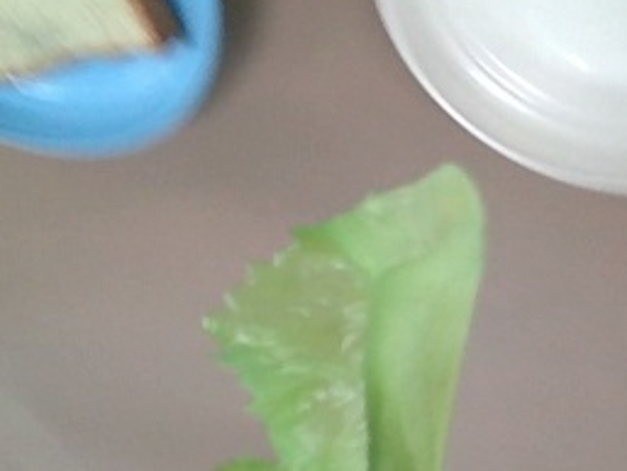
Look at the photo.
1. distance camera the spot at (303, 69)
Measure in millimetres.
About 439 mm from the camera.
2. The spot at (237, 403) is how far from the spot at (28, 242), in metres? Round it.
I'd say 0.17 m.
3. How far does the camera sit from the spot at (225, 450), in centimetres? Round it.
Maybe 70 cm.
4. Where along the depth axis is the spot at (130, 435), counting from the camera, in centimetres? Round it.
73 cm.
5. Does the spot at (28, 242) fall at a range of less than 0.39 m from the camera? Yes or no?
no
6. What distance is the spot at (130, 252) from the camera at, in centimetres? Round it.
The spot at (130, 252) sits about 57 cm away.
